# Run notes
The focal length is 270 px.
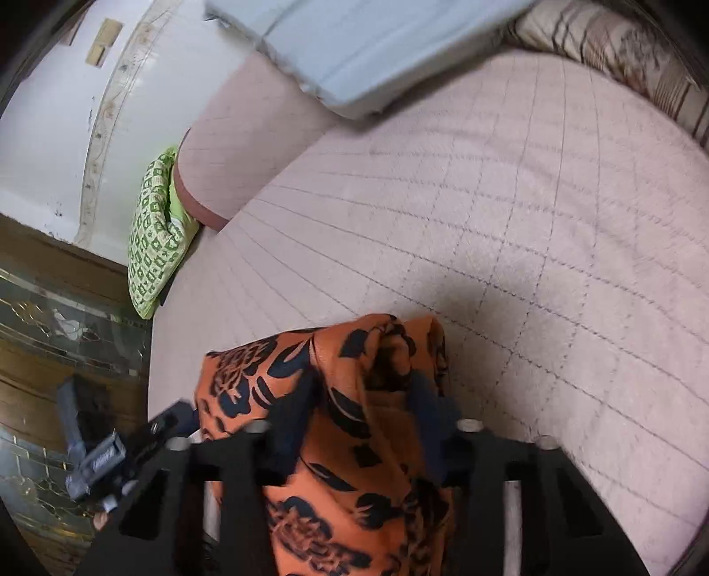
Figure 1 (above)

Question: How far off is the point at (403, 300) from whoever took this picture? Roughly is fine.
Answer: Approx. 21 centimeters

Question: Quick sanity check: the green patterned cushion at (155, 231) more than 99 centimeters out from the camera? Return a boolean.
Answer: False

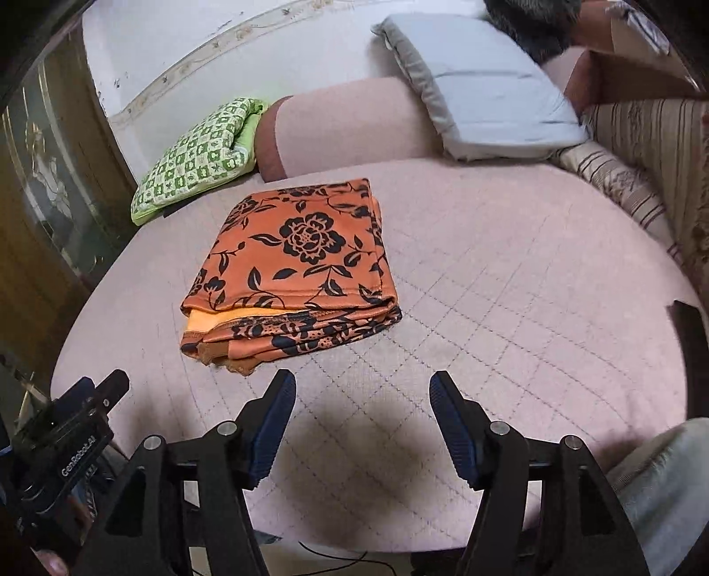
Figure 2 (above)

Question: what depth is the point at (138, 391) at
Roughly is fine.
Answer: Approx. 26 centimeters

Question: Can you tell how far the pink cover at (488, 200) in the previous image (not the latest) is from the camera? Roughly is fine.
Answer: Approx. 19 centimeters

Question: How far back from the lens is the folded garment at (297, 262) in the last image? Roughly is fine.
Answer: Approx. 28 centimeters

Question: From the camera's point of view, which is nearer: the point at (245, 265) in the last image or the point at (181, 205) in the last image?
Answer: The point at (245, 265) in the last image

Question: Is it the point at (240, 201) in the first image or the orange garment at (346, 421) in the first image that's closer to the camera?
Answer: The orange garment at (346, 421) in the first image

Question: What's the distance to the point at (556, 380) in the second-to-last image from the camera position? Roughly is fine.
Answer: Approx. 12 centimeters

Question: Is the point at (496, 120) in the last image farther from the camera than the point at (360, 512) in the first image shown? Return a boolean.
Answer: True

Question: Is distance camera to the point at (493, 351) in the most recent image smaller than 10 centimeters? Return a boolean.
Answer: False

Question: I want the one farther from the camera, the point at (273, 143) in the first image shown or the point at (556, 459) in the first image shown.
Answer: The point at (273, 143) in the first image shown

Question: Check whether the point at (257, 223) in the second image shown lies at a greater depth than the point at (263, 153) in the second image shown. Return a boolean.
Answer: False

